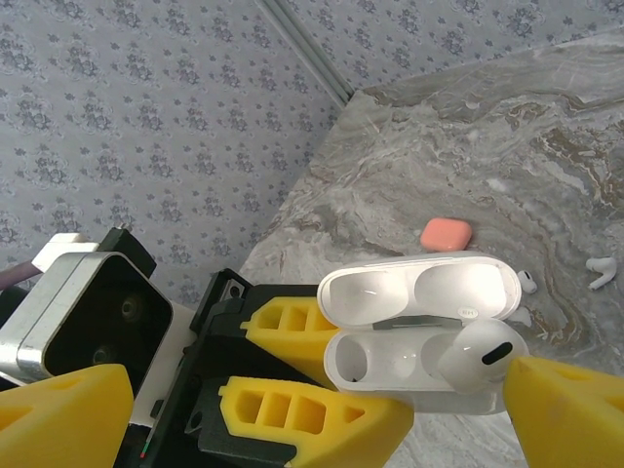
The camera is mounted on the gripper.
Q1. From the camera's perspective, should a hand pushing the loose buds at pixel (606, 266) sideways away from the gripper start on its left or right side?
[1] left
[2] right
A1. [1] left

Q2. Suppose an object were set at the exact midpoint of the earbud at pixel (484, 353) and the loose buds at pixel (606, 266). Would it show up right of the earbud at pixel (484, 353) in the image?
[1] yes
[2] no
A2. [1] yes

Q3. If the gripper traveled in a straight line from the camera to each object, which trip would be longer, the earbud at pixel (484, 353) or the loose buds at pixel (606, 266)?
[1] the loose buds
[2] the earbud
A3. [1] the loose buds

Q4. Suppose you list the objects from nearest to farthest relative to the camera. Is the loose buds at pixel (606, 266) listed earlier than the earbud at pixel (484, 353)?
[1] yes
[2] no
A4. [2] no

